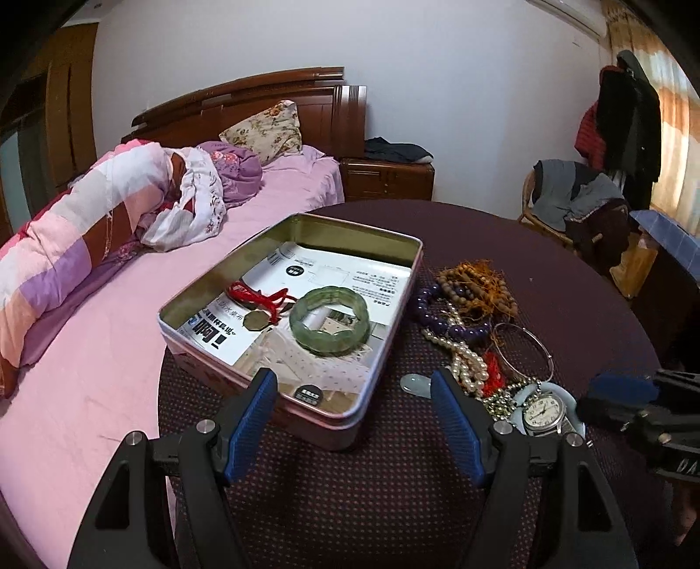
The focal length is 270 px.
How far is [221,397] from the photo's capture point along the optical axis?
162mm

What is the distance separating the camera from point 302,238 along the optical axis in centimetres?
31.0

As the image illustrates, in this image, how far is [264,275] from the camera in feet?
0.855

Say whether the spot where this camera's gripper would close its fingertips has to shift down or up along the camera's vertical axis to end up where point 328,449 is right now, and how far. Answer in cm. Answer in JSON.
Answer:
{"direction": "down", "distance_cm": 5.2}

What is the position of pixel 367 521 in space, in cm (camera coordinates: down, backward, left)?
(11.8, -11.0, -0.8)

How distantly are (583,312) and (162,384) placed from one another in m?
0.444

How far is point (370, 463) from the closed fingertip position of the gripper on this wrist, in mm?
62

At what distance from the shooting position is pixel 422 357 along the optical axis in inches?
8.06

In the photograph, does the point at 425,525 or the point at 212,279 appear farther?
the point at 212,279

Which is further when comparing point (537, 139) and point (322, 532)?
point (537, 139)

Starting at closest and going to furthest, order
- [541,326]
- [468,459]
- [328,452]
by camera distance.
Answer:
[468,459]
[328,452]
[541,326]

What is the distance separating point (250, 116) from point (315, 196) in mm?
946

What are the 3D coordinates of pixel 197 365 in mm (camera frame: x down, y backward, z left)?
(40, -148, 98)

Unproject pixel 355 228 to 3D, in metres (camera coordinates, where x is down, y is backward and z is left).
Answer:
(-0.077, -0.275, -0.003)

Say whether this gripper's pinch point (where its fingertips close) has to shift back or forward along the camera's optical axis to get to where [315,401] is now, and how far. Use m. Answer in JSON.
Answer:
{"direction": "forward", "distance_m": 0.035}

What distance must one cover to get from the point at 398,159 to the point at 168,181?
1240mm

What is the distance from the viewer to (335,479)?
13.0 centimetres

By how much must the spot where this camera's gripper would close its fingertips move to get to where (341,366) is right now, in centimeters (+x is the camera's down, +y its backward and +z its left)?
(1.2, -6.0, 0.7)

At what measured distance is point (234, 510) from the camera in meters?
0.106

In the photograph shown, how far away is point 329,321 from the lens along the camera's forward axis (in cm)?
22.5

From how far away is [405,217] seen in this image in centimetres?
40.5

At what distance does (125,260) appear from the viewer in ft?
1.841

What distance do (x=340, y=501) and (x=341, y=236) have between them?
0.248 meters

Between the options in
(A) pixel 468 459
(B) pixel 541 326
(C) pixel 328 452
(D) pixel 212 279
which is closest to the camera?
(A) pixel 468 459

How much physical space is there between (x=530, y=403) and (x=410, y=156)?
158.2cm

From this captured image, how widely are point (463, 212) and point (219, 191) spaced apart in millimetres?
734
